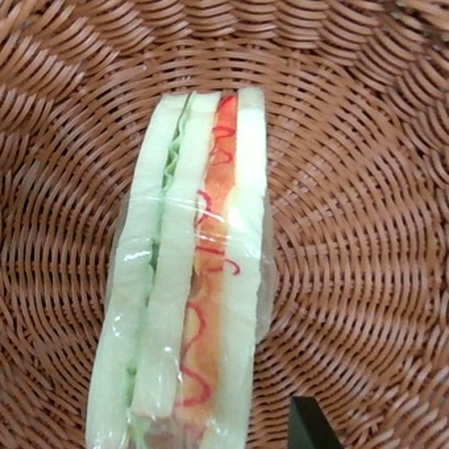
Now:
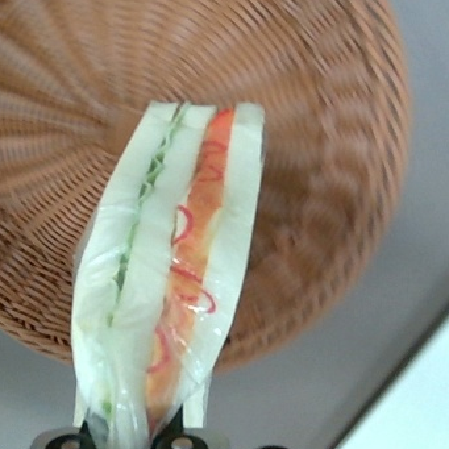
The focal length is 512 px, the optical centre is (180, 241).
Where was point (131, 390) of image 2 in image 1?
moved
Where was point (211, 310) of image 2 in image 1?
moved
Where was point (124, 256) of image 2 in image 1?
moved
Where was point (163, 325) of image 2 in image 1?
moved
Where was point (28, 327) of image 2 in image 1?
out of view
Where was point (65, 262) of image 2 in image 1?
[79, 399]
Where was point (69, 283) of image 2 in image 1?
[79, 428]
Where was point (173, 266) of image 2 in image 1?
moved
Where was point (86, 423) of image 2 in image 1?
on the gripper
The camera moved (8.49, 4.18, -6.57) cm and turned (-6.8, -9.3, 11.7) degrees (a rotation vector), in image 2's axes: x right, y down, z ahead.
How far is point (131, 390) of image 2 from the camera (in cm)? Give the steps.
In image 1: it moved, so can't triangulate
Estimated depth ~ 13.1 cm
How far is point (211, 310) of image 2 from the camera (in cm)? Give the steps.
In image 1: it moved, so can't triangulate
Estimated depth ~ 14.3 cm
